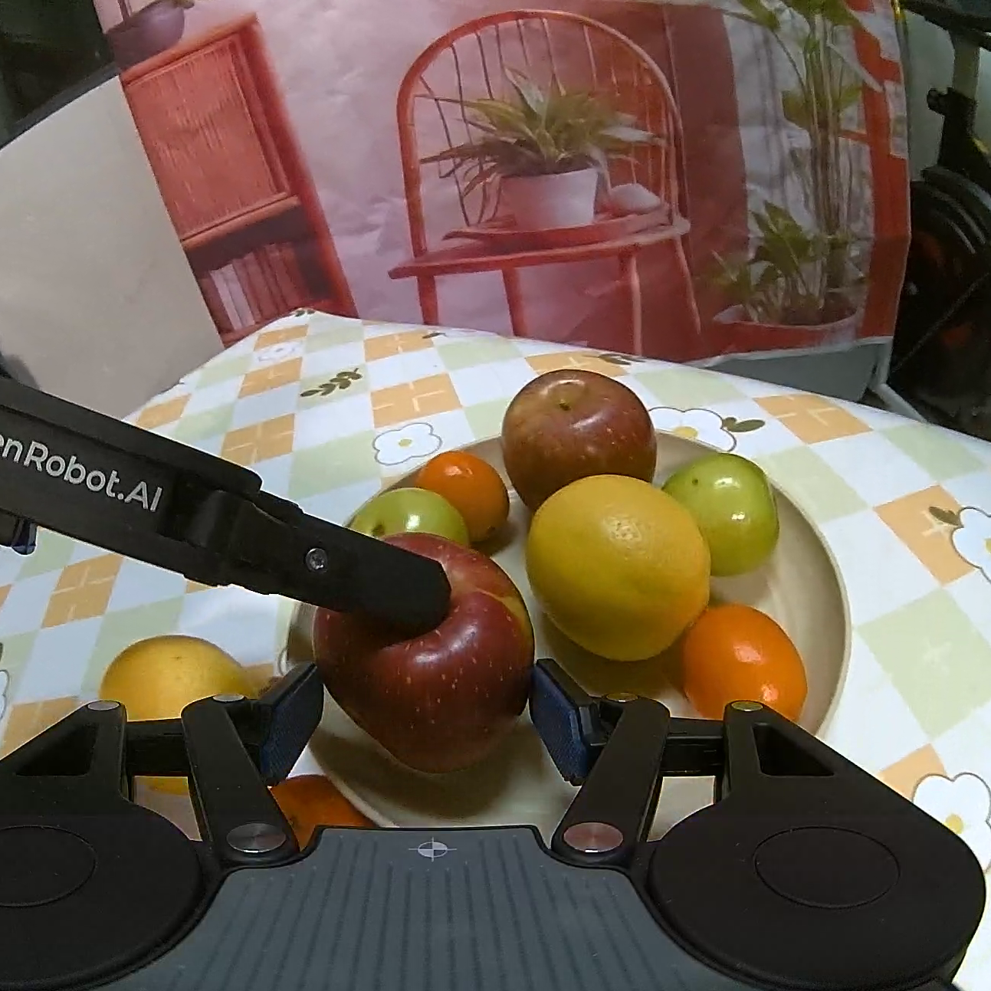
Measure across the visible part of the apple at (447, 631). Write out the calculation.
Actual size: about 5.1 cm
Edges: (360, 727), (503, 571)
Size in pixels = sqrt((503 - 360)^2 + (727 - 571)^2) = 212 px
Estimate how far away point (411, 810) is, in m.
0.15
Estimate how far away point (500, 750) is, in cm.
17.3
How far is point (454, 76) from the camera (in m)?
0.57
